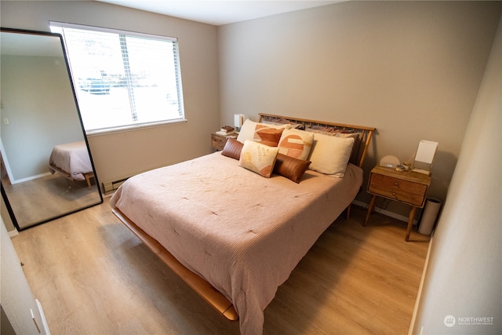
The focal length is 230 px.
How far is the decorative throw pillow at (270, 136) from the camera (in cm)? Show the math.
Edge pixels: (254, 136), (281, 136)
Physical size ≈ 31.8 cm
Apparent size = 281 - 254 = 27 px
Distance = focal length · physical size / apparent size = 230 · 31.8 / 27 = 270.9 cm
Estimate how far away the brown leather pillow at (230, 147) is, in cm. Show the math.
Edge pixels: (235, 138), (229, 157)
Physical size ≈ 25.0 cm
Apparent size = √((235 - 229)² + (157 - 138)²) = 20 px
Distance = focal length · physical size / apparent size = 230 · 25.0 / 20 = 287.5 cm
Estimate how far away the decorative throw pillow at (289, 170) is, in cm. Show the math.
Edge pixels: (275, 161), (307, 169)
Physical size ≈ 32.6 cm
Apparent size = √((307 - 275)² + (169 - 161)²) = 33 px
Distance = focal length · physical size / apparent size = 230 · 32.6 / 33 = 227.2 cm
